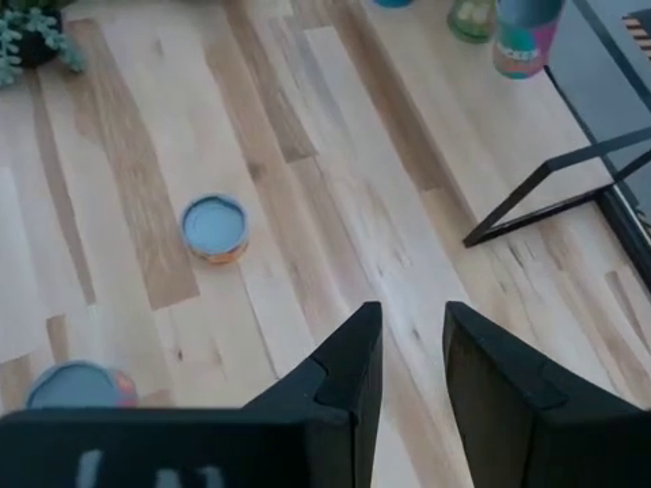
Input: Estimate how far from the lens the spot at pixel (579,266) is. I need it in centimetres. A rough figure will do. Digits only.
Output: 50
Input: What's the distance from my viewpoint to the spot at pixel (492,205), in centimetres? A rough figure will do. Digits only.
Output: 47
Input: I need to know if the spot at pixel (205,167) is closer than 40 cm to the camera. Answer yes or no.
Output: No.
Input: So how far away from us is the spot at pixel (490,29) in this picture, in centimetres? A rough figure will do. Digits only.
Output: 53
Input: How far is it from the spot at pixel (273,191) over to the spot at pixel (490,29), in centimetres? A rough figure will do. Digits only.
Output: 34
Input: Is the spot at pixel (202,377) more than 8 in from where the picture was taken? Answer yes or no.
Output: Yes.
